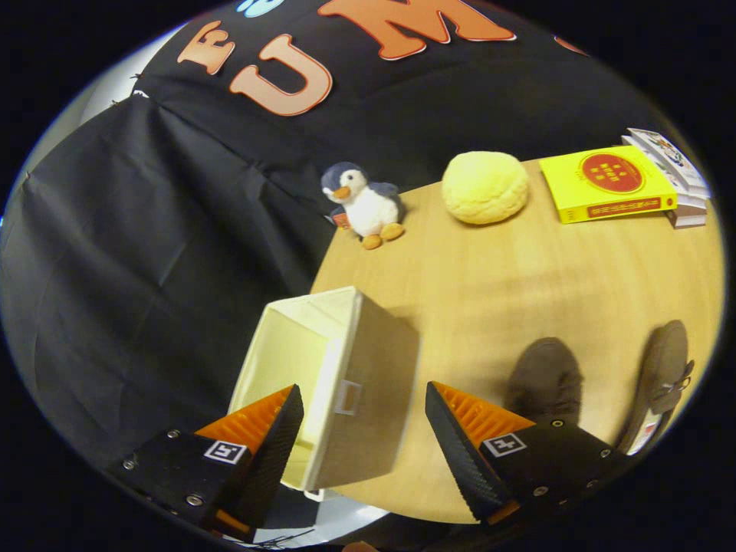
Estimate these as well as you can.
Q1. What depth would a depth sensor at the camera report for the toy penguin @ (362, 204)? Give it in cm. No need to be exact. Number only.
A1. 53

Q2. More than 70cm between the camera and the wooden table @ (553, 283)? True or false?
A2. False.

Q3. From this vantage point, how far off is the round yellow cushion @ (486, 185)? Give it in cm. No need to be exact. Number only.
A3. 35

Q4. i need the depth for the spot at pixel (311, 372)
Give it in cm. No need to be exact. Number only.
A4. 38

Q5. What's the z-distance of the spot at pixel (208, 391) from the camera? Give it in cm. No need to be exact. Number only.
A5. 62

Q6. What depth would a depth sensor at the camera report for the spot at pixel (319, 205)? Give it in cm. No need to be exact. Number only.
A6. 98

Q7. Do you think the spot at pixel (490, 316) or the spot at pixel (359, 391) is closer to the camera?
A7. spot at pixel (359, 391)

